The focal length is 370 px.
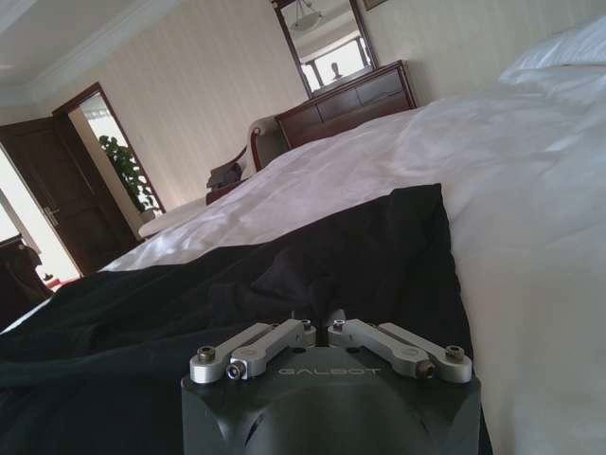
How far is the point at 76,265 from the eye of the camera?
452.7 cm

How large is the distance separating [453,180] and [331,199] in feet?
0.682

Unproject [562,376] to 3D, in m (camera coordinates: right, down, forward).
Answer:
(0.118, 0.065, 0.163)

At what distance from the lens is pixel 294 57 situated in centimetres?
340.3

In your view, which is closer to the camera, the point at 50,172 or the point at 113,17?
the point at 113,17

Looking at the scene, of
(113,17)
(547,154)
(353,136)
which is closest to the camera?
(547,154)

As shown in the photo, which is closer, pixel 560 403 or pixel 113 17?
pixel 560 403

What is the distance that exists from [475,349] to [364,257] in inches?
5.09

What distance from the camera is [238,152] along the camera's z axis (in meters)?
4.037

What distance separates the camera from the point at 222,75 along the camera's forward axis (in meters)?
3.763

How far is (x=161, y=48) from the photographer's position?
152.28 inches

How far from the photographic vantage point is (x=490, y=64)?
9.834 ft

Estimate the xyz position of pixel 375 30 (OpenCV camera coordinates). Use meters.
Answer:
(0.662, -1.734, 3.175)

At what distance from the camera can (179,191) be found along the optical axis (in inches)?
177.75

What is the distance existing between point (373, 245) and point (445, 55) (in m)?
3.338

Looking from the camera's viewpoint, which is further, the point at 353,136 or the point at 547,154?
the point at 353,136

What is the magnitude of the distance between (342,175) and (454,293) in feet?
1.523

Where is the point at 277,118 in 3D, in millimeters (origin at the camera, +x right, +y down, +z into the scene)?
(-185, -992, 3270)

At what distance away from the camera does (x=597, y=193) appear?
259 millimetres

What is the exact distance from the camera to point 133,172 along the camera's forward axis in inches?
200.68

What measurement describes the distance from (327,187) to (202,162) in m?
3.825

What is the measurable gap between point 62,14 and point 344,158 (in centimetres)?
389.5

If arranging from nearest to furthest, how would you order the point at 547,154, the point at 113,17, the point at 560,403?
the point at 560,403 → the point at 547,154 → the point at 113,17
